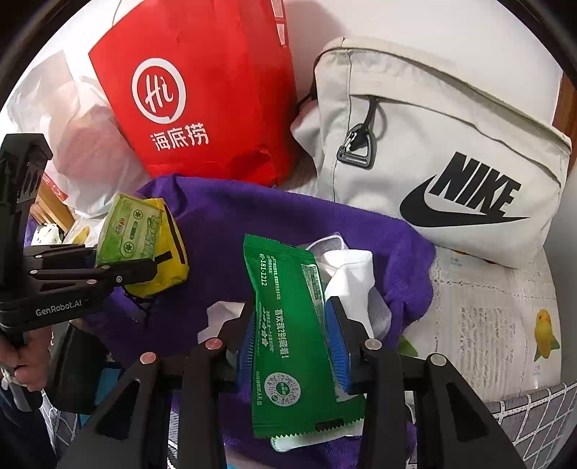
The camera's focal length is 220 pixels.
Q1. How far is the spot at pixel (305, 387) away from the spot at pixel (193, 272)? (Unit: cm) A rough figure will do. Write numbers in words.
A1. sixteen centimetres

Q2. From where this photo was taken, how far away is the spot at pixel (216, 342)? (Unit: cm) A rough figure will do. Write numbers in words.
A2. seven centimetres

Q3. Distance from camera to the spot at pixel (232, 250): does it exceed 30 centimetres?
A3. nope

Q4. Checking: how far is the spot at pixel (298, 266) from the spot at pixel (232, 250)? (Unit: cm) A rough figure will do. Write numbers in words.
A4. ten centimetres

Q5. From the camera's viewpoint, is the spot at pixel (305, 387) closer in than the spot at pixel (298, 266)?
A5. yep

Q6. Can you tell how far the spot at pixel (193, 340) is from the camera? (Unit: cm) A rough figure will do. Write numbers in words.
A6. seventeen centimetres

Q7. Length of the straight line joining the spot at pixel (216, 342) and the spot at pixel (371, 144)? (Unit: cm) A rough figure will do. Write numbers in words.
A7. eighteen centimetres

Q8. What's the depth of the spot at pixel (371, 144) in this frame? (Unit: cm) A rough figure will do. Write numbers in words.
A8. sixteen centimetres

